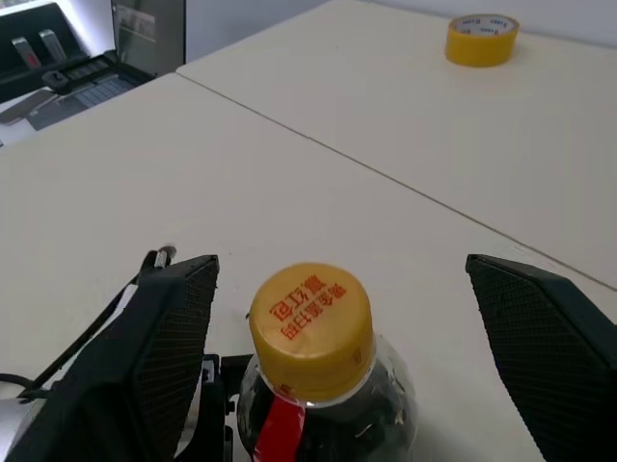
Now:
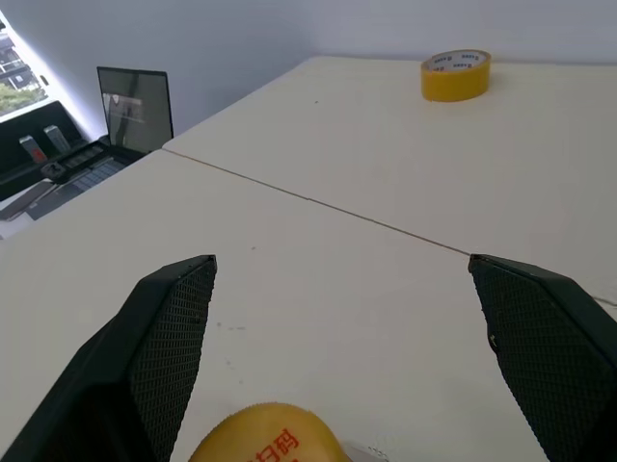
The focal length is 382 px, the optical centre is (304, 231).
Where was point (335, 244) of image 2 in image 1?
[341, 189]
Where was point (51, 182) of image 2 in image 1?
[52, 91]
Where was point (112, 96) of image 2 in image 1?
[124, 9]
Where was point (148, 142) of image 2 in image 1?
[155, 63]
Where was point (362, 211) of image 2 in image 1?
[369, 161]
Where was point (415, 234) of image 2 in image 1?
[416, 190]
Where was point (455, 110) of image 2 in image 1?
[474, 76]
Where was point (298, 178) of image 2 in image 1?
[311, 122]
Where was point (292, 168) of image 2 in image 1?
[306, 111]
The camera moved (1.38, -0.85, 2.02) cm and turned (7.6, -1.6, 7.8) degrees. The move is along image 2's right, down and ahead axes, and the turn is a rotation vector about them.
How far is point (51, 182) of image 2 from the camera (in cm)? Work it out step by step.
Match in image 1: (52, 91)
Lens distortion: small
With the camera's turn undone = (52, 91) rotated by (-7.6, 1.6, -7.8) degrees = (62, 180)
Disparity in x = 62 - 51 = 11 px
Pixels from centre = 62 - 304 = -242 px
Depth = (focal length * move right - pixels from centre * move ahead) / disparity = (382 * 1.38 - (-242) * 2.02) / 11 = (527.16 - (-488.84)) / 11 = 1016 / 11 = 92.4 cm
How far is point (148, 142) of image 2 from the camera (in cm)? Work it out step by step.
Match in image 1: (155, 63)
Lens distortion: small
With the camera's turn undone = (155, 63) rotated by (-7.6, 1.6, -7.8) degrees = (156, 141)
Disparity in x = 156 - 148 = 8 px, too small to triangulate
Estimated depth ≈ 86.3 cm
